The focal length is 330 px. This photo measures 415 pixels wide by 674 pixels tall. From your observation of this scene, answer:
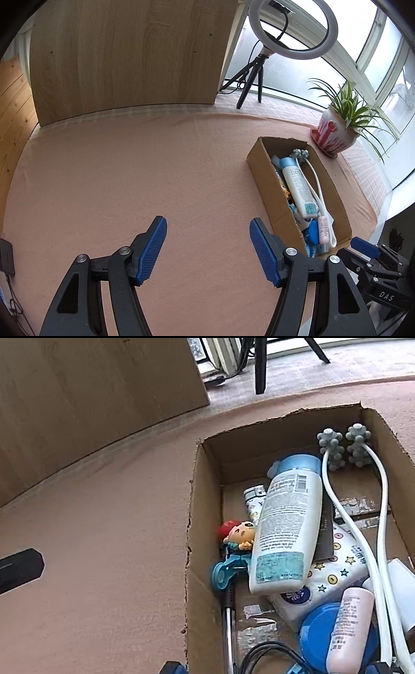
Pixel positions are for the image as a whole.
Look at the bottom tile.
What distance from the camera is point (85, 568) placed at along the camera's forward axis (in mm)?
353

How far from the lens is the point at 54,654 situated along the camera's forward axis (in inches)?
11.40

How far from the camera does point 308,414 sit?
29.0cm

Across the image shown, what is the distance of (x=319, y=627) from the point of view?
18.5 cm

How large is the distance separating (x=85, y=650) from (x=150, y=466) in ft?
0.803

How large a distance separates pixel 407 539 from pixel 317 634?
11.4 cm

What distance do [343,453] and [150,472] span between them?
237 mm

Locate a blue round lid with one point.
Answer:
(316,638)

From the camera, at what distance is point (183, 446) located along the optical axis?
438 millimetres

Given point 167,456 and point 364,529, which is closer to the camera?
point 364,529

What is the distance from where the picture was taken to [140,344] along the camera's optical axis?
452 mm

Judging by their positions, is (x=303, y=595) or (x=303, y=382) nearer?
(x=303, y=595)

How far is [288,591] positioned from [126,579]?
18.3cm

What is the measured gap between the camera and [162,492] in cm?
38.5

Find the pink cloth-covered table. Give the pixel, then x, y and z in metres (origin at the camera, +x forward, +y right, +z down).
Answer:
(85, 596), at (0.323, -0.131, 0.087)

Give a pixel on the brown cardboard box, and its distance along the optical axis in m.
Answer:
(195, 553), 0.231 m

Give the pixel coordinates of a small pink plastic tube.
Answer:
(348, 625)

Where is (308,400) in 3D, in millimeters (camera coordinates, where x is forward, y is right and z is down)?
(424, 129, -150)

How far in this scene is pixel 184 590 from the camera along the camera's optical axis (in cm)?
28.0

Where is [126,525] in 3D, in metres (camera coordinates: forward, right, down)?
(0.371, -0.093, 0.020)

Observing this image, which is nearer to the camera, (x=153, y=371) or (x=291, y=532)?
(x=291, y=532)
